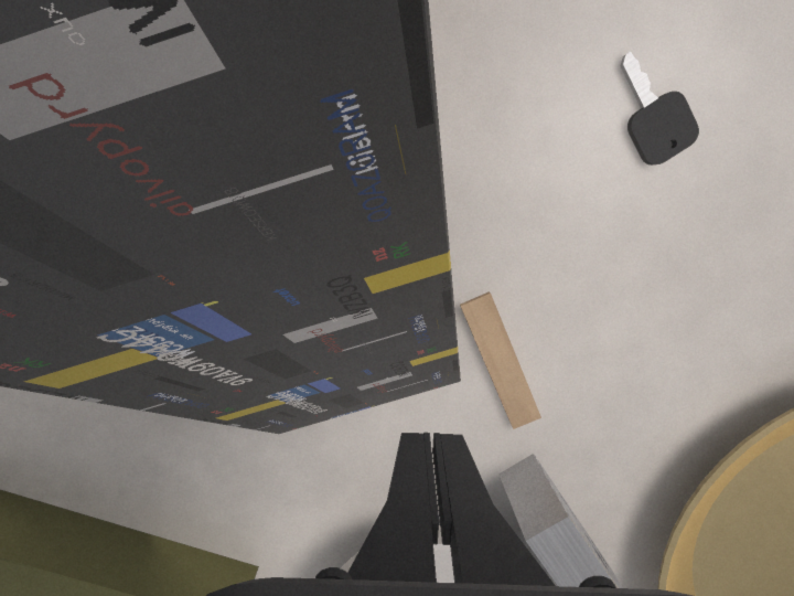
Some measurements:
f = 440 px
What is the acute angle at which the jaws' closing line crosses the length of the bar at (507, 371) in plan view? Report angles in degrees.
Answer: 64
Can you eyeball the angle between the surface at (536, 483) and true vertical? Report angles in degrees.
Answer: 0
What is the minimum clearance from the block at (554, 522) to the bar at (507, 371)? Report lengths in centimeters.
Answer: 2.1
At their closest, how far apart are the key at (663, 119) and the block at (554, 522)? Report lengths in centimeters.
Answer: 16.0
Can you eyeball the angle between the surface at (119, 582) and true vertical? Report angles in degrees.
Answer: 0
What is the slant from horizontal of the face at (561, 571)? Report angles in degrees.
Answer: 0
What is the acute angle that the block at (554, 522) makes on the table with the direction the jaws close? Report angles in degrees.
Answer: 54
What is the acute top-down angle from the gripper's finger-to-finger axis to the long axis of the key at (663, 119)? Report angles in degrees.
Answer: 55
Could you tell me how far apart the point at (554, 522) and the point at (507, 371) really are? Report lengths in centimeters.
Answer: 7.1
